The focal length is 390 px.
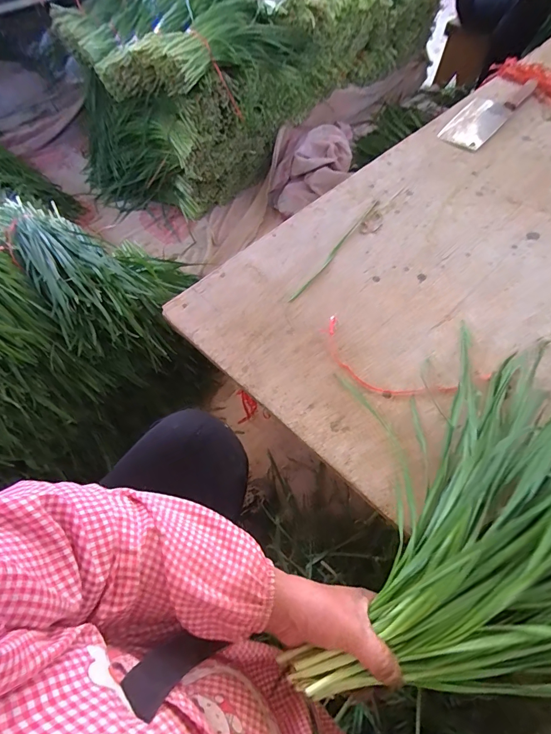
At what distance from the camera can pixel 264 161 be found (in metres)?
1.269

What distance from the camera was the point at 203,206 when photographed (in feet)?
4.075

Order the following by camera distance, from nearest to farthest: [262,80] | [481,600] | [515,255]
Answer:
1. [481,600]
2. [515,255]
3. [262,80]

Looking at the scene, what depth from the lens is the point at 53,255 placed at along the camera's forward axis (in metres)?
0.696

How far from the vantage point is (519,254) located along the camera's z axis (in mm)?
627

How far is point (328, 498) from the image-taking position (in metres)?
0.809

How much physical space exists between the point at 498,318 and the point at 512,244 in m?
0.165

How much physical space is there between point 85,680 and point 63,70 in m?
2.191

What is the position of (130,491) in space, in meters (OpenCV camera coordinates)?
(-0.134, 0.116, 0.350)

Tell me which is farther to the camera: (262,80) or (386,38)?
(386,38)

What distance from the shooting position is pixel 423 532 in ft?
1.175

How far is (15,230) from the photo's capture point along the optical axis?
2.451 ft

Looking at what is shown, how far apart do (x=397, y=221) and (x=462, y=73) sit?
1299mm

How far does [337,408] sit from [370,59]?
4.235ft

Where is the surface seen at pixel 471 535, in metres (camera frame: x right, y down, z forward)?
(0.173, 0.150, 0.343)

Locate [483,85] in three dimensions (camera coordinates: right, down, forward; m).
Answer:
(0.454, -0.614, 0.875)

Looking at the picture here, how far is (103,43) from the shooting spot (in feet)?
3.818

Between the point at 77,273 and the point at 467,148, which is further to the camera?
the point at 467,148

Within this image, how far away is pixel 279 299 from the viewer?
573mm

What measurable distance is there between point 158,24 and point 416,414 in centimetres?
118.8

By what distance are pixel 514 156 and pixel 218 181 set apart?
80.0 centimetres

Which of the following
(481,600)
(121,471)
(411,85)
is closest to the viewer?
(481,600)

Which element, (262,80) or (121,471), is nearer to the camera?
(121,471)
